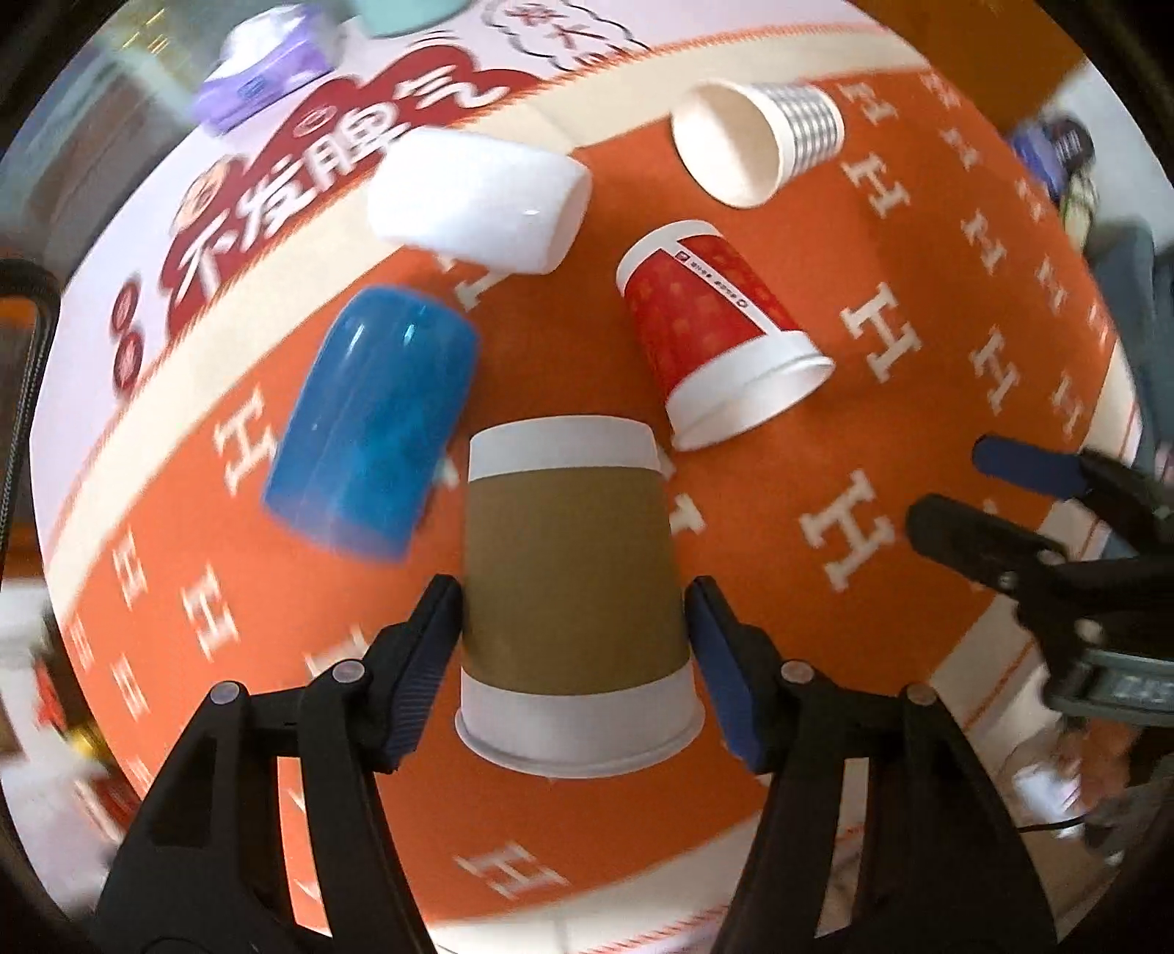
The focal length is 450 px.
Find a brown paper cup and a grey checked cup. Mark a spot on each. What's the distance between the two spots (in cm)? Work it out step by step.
Brown paper cup: at (571, 587), depth ≈ 9.7 cm
Grey checked cup: at (755, 139), depth ≈ 16.9 cm
Offset across the image ≈ 20.9 cm
Depth offset = 16.9 - 9.7 = 7.2 cm
Straight-line distance = √(offset across the image² + depth offset²) = √(20.9² + 7.2²) = 22.1 cm
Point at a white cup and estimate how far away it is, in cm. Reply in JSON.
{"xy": [478, 197], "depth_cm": 16.9}
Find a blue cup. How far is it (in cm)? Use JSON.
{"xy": [374, 434], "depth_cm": 15.9}
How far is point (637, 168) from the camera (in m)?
0.220
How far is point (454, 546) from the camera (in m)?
0.205
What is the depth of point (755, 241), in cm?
21.4
